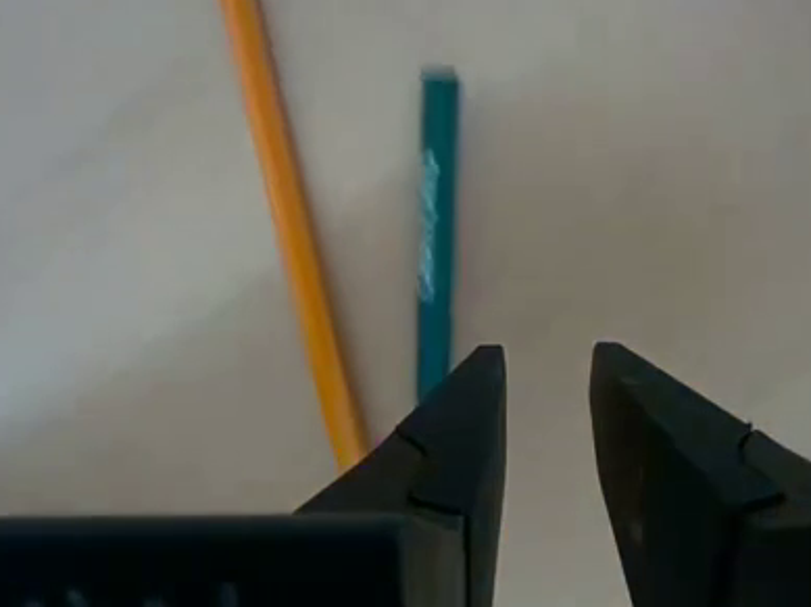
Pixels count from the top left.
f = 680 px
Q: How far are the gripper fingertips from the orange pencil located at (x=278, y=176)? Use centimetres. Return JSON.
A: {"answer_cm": 8.1}
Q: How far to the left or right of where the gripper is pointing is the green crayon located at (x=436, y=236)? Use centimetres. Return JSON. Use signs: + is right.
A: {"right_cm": -2.1}
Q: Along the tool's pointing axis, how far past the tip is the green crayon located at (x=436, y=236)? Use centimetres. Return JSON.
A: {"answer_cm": 5.4}
